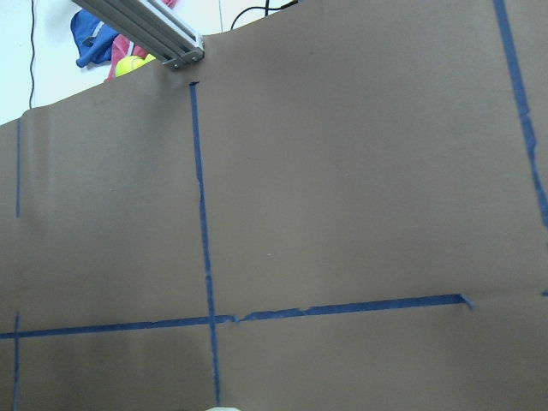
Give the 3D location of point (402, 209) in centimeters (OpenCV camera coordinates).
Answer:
(14.3, 0.6, 44.4)

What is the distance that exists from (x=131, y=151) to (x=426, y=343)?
49.5 cm

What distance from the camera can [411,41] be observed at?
1.519ft

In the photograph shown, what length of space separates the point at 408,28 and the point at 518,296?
318 mm

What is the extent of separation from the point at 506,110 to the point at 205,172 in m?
0.376

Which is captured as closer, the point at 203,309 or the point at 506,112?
the point at 506,112

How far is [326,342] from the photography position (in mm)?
461

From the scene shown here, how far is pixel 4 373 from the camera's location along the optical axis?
2.240 ft

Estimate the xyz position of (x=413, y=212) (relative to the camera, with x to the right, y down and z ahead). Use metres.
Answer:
(0.154, 0.009, 0.439)

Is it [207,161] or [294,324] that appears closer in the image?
[294,324]

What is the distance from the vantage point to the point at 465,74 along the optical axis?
0.434 meters

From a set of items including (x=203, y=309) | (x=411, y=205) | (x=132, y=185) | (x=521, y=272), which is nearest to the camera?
(x=521, y=272)

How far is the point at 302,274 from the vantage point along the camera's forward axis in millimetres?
483

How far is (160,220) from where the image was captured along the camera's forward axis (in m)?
0.584

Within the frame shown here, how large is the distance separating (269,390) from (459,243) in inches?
11.05

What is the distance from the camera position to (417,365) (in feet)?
1.374

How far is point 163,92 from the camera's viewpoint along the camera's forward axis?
0.612 m

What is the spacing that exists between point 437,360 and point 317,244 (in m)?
0.178

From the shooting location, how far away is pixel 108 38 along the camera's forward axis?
2.610ft

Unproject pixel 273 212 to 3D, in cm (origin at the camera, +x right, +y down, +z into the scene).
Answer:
(-0.2, 1.1, 51.0)

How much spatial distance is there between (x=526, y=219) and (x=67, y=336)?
660mm

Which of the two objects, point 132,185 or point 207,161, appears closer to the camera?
point 207,161

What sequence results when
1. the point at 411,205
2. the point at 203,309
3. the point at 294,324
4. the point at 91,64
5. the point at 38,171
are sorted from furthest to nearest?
the point at 91,64
the point at 38,171
the point at 203,309
the point at 294,324
the point at 411,205
